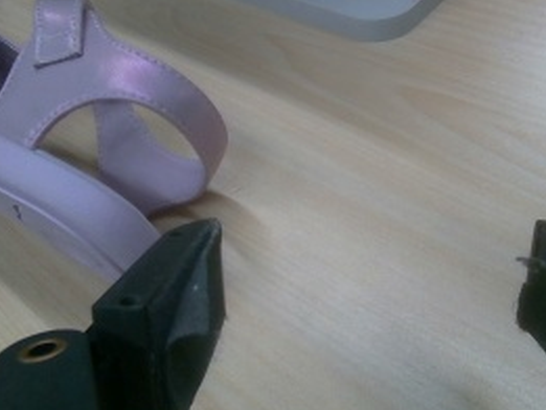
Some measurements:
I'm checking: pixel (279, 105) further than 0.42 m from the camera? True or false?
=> false
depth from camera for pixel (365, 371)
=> 0.13 m
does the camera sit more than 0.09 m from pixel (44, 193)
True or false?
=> true
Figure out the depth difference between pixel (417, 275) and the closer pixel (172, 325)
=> 0.07 m
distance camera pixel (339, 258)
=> 0.15 m
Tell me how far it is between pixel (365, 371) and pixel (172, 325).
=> 0.07 m
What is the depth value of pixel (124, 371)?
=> 0.07 m
